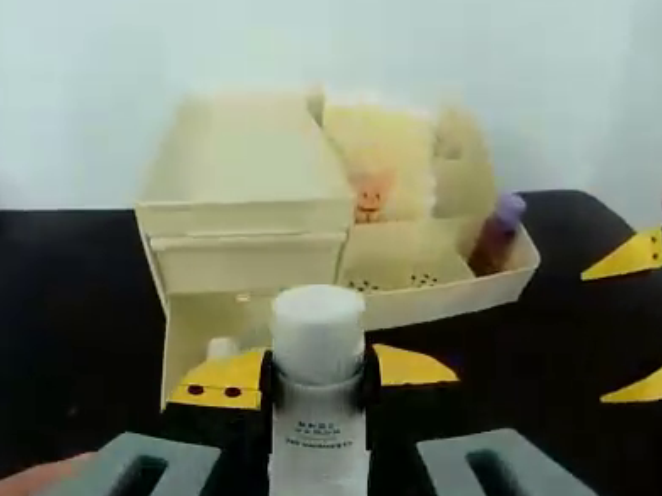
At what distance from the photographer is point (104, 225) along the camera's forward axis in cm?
38.0

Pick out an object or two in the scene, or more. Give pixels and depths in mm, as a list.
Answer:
- small dark bottle (500,234): 324 mm
- white cosmetic bottle (317,435): 101 mm
- open wooden drawer (197,349): 256 mm
- pale wooden organiser (253,181): 220 mm

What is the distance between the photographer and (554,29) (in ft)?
1.21

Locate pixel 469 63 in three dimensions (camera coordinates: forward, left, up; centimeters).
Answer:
(38.4, -18.0, 22.4)

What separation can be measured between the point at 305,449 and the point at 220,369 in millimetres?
39

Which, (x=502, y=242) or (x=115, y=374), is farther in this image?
(x=502, y=242)

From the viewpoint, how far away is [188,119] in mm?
294

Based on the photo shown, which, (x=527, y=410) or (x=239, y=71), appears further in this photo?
(x=239, y=71)

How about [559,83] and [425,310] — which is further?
[559,83]

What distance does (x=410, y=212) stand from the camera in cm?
36.6

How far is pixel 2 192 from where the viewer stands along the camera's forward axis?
0.34 metres

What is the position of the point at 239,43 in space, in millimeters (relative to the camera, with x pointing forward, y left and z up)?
(317, 94, 208)

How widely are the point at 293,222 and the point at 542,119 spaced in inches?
18.41

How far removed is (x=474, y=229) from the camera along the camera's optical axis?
0.35 m

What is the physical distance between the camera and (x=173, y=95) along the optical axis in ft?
1.10

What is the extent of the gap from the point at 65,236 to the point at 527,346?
53.1cm

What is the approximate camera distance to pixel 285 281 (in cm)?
25.5

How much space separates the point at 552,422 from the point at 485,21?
17.46 inches
